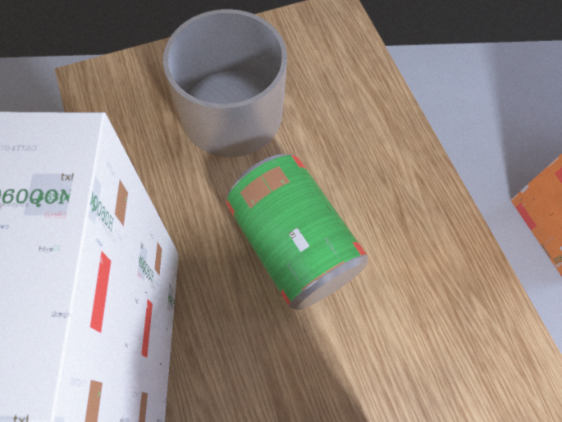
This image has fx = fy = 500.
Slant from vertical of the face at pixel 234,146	2°
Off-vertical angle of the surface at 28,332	90°
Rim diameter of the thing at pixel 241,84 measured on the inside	4 inches
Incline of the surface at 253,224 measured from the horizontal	57°
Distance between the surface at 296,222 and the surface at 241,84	8 inches
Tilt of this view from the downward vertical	23°
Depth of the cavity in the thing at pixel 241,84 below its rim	3 inches
